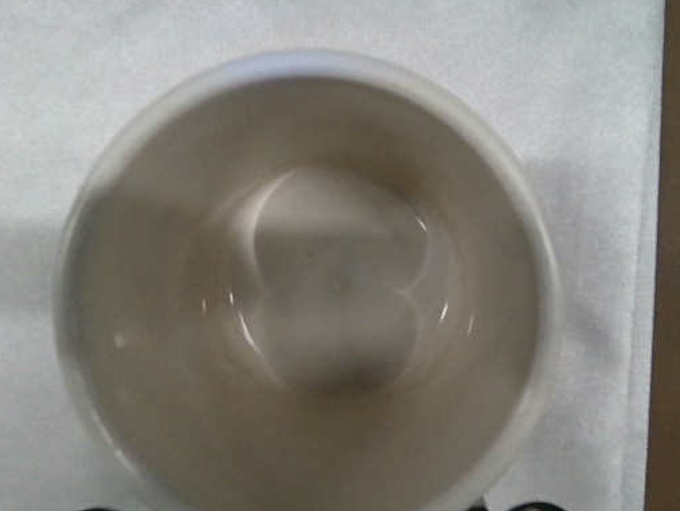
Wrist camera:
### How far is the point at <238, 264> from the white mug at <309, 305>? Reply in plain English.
About 0.027 meters.

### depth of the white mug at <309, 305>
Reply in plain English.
Depth: 0.173 meters.

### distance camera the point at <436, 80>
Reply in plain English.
The point at <436, 80> sits about 0.176 meters away.

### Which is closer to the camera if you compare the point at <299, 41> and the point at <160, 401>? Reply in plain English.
Closer: the point at <160, 401>

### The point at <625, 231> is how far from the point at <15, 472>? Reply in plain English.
Straight line: 0.227 meters.

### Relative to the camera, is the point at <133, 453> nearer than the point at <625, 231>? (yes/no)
Yes

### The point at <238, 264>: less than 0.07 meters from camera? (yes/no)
No

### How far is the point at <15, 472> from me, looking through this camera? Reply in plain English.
Somewhere near 0.186 meters.

